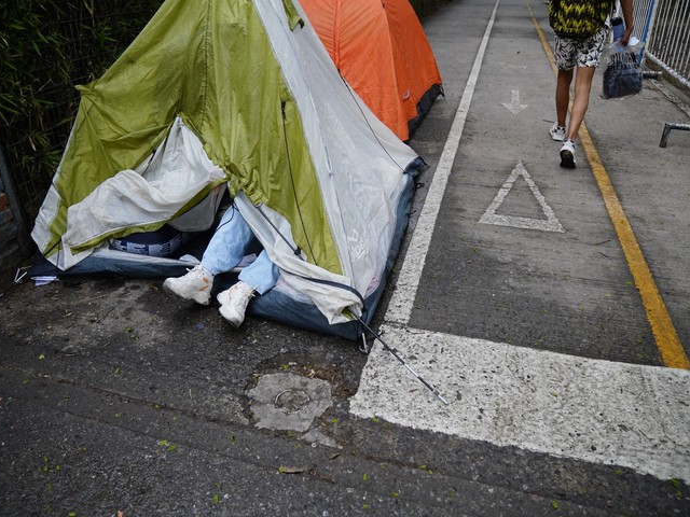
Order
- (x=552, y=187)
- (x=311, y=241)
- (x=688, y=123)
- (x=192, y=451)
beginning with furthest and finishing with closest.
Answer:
(x=688, y=123), (x=552, y=187), (x=311, y=241), (x=192, y=451)

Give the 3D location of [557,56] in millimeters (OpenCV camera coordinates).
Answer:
(2079, -1975, 5327)

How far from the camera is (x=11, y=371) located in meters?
2.70

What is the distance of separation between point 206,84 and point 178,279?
3.83 ft

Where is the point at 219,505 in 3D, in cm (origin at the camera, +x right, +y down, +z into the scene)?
(-47, 93, 204)

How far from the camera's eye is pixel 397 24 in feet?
18.6

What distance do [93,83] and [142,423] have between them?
214 centimetres

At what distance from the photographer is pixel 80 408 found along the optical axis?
2.48m

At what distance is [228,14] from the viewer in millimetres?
3044

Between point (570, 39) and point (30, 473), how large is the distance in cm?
534

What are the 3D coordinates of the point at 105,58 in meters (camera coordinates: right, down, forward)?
(-1.80, -1.50, 4.03)

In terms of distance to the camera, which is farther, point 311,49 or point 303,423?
point 311,49

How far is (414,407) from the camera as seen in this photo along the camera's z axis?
249cm

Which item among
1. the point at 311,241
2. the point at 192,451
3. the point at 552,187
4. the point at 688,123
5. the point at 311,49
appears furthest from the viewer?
the point at 688,123

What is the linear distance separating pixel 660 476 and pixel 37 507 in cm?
241

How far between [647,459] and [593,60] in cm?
403

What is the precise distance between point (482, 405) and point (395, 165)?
2387mm

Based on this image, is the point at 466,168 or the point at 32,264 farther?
the point at 466,168

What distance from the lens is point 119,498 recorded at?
2058mm

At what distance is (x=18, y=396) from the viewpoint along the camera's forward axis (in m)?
2.54

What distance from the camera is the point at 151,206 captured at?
3.28 meters

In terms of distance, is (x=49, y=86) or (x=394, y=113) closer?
(x=49, y=86)

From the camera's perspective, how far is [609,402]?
2.52 meters
